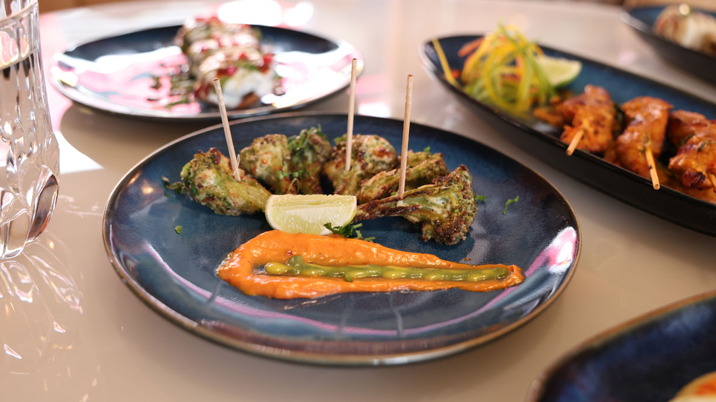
Is the navy blue serving platter at (342, 314) bigger than the chopped cilantro garnish at (348, 231), or the other way around?
[A] the chopped cilantro garnish [B] the navy blue serving platter

[B] the navy blue serving platter

At what distance from the camera does the navy blue serving platter at (342, 314) appear?
[A] 18.4cm [B] 36.4cm

[B] 36.4cm

depth check: the shredded vegetable garnish at (506, 72) vs the green herb crusted fritter at (432, 208), which is farther
[A] the green herb crusted fritter [B] the shredded vegetable garnish

[B] the shredded vegetable garnish

How long do you think the lime slice at (309, 212) is?
[A] 2.3cm [B] 0.5cm [C] 5.0cm [D] 1.0cm

[C] 5.0cm

4cm wide hole, the shredded vegetable garnish at (506, 72) pass or not
[A] No [B] Yes

[A] No

Distance of the green herb crusted fritter at (432, 208) relative to the lime slice at (309, 212)?
[A] 33.3cm [B] 6.9cm [C] 72.9cm [D] 15.2cm

[B] 6.9cm

How long do you think the green herb crusted fritter at (432, 208) is?
[A] 15.1cm [B] 6.8cm

[B] 6.8cm

